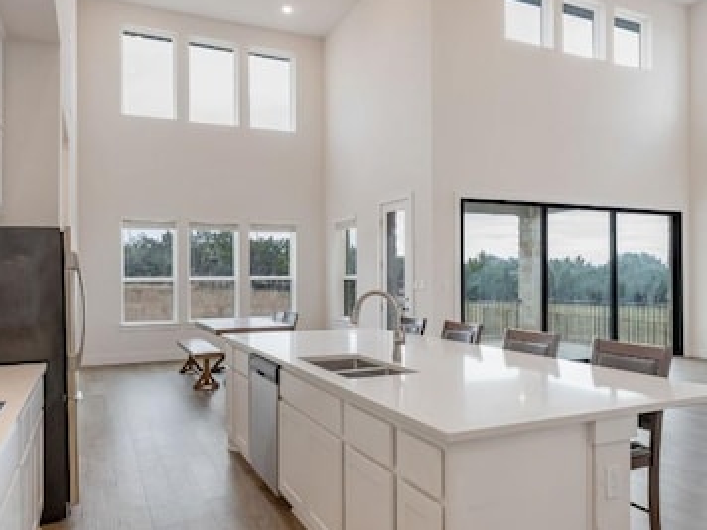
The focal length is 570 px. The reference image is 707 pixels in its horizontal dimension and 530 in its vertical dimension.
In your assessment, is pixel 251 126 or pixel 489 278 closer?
pixel 489 278

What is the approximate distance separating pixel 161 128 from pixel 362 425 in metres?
7.42

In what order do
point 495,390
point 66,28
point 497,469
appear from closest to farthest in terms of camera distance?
point 497,469 < point 495,390 < point 66,28

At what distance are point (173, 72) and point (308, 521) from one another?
767 cm

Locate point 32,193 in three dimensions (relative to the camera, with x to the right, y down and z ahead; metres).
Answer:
(-2.06, -0.46, 3.59)

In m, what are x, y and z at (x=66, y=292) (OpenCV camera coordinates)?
(-1.61, 0.16, 3.13)

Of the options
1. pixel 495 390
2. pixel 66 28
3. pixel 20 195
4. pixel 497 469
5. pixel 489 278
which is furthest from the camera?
pixel 489 278

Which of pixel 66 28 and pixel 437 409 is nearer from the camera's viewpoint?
pixel 437 409

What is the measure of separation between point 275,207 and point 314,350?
610 cm

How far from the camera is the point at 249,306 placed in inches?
354

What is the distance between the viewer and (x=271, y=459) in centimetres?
329

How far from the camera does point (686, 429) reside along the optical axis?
474 cm

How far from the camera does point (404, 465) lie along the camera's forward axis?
1917mm

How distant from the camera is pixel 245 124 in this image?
29.6 ft

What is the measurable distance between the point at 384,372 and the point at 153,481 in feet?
6.28

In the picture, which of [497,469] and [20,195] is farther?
[20,195]

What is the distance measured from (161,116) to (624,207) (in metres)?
6.95

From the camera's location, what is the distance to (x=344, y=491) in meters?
2.37

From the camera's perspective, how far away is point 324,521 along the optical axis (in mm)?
2580

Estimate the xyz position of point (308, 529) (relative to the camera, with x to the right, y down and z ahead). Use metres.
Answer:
(-0.23, 1.34, 2.84)

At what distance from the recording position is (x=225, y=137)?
887cm

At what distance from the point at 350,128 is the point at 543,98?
2745mm

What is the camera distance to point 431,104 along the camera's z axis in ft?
22.0
